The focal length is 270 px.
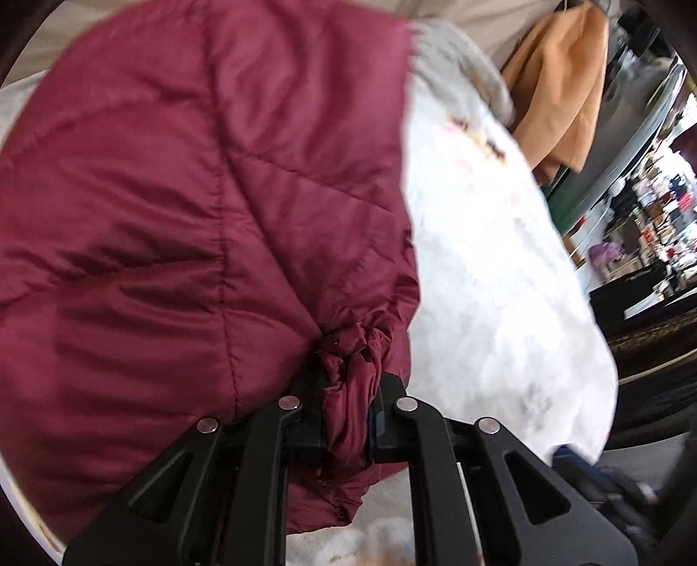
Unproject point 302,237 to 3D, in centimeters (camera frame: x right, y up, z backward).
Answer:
(-1.7, 1.8, -10.2)

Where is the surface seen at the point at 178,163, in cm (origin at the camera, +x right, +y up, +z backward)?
(-6.6, 4.8, -8.2)

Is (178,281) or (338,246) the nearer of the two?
(178,281)

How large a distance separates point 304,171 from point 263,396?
0.091 meters

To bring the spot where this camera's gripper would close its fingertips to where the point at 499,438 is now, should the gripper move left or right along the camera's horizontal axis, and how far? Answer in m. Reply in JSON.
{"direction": "right", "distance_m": 0.040}

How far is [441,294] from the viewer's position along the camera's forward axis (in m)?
0.189

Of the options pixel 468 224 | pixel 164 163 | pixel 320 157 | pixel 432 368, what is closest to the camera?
pixel 164 163

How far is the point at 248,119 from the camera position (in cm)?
9.3

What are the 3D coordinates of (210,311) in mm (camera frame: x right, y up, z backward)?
(-50, -9, -88)

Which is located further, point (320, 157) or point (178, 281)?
point (320, 157)

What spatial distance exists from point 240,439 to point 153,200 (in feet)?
0.293

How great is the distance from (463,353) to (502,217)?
0.191m

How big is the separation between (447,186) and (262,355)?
0.233 metres

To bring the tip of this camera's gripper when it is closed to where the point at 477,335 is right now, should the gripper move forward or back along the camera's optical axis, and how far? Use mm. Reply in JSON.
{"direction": "forward", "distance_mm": 61}

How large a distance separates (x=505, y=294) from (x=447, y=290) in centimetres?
8.4

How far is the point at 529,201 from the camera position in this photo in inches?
13.08

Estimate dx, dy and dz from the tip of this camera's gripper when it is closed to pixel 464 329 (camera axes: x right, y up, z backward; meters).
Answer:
(0.088, 0.001, -0.057)

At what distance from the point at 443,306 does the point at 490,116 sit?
365mm

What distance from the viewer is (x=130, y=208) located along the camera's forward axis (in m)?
0.074

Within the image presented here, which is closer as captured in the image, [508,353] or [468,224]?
[508,353]

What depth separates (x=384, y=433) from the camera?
6.7 centimetres

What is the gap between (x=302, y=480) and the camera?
0.283 feet

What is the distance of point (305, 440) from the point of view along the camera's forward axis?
6.5 cm

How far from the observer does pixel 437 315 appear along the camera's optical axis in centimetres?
18.1

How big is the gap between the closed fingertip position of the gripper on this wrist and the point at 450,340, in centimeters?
8.9

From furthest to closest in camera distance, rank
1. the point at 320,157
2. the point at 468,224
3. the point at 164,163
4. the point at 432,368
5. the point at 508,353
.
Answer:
the point at 468,224, the point at 508,353, the point at 432,368, the point at 320,157, the point at 164,163

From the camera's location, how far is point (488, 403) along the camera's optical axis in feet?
0.572
